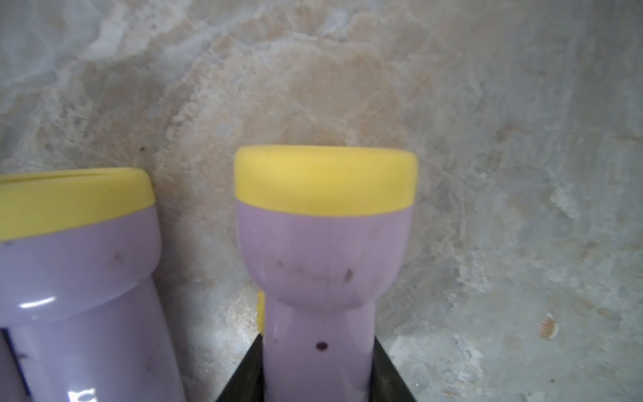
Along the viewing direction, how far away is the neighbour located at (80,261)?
Approximately 63 millimeters.
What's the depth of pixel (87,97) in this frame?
Approximately 86 millimeters.
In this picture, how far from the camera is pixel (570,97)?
Approximately 84 millimeters.
